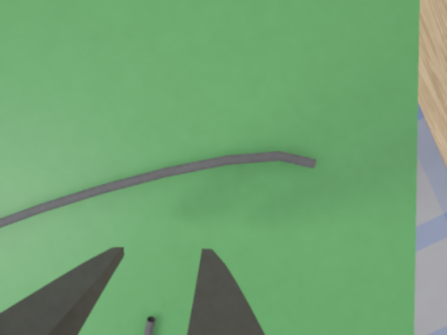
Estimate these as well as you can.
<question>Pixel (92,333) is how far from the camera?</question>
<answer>160 millimeters</answer>
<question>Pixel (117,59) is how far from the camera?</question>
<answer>129 millimeters</answer>
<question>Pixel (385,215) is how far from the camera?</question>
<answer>141 millimeters</answer>
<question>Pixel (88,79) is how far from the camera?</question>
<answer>132 millimeters</answer>
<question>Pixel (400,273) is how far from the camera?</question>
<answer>148 millimeters</answer>
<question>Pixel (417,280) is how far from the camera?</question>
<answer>149 millimeters</answer>
